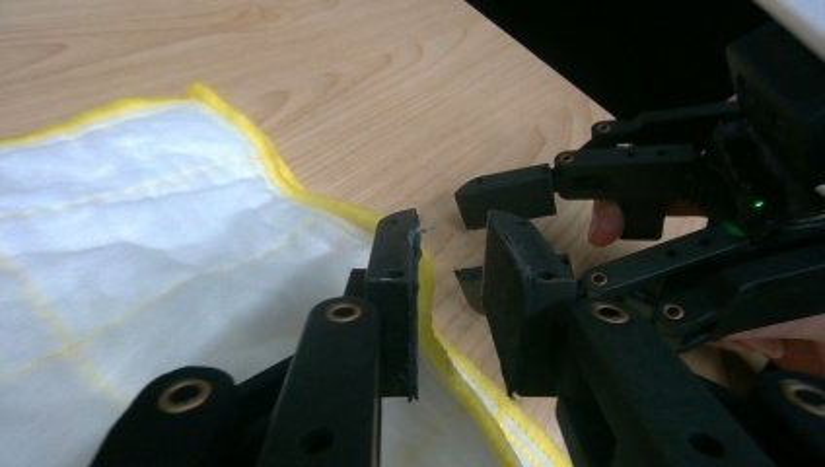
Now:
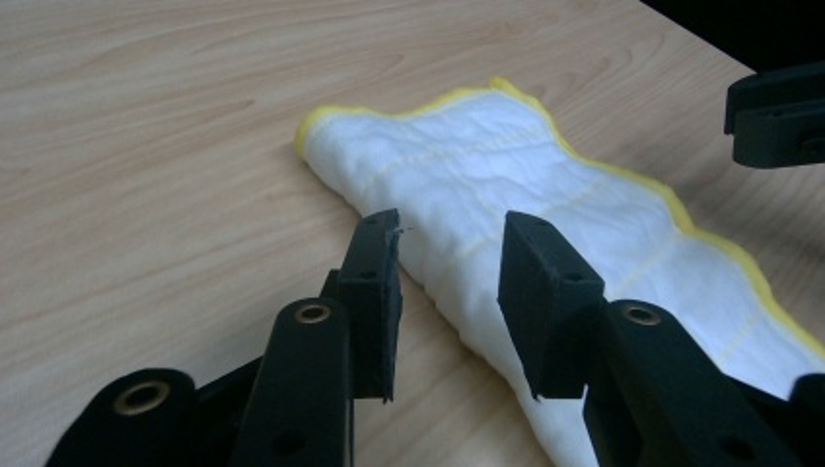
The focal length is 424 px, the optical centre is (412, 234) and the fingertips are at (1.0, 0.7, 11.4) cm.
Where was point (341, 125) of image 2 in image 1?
out of view
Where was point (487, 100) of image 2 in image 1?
[164, 118]
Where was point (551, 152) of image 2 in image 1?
[243, 194]
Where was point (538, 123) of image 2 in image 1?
[237, 151]
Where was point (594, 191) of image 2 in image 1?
[287, 244]
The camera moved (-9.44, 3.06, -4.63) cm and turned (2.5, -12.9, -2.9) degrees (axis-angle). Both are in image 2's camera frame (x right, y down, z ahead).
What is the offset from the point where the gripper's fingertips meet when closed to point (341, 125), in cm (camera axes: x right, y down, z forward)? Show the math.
Match in image 1: out of view, so can't triangulate
Depth ≈ 17.0 cm
Right of the camera = (x − centre x) × depth ÷ focal length = (341 − 412) × 17.0 ÷ 424 = -2.8 cm
Down from the camera = (y − centre y) × depth ÷ focal length = (125 − 234) × 17.0 ÷ 424 = -4.4 cm
From the fingertips = (right, down, depth) − fingertips = (-2.8, -4.4, 17.0) − (1.0, 0.7, 11.4) = (-3.8, -5.1, 5.6) cm
Between the fingers? no
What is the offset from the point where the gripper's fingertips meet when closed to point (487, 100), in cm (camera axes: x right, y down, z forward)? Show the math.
Match in image 1: (164, 118)
Lens distortion: small
With the camera's turn undone = (164, 118) rotated by (-2.5, 12.9, 2.9) degrees = (286, 139)
Disparity in x = 286 − 487 = -201 px
Pixels from centre = 286 − 412 = -126 px
Depth = (focal length × move right − pixels from centre × move ahead) ÷ disparity = (424 × (-9.44) − (-126) × (-4.63)) ÷ (-201) = (-4002.56 − 583.38) ÷ (-201) = -4585.94 ÷ (-201) = 22.8 cm
Right of the camera = (x − centre x) × depth ÷ focal length = (487 − 412) × 22.8 ÷ 424 = 4.0 cm
Down from the camera = (y − centre y) × depth ÷ focal length = (100 − 234) × 22.8 ÷ 424 = -7.2 cm
From the fingertips = (right, down, depth) − fingertips = (4.0, -7.2, 22.8) − (1.0, 0.7, 11.4) = (3.0, -7.9, 11.4) cm
Between the fingers? no
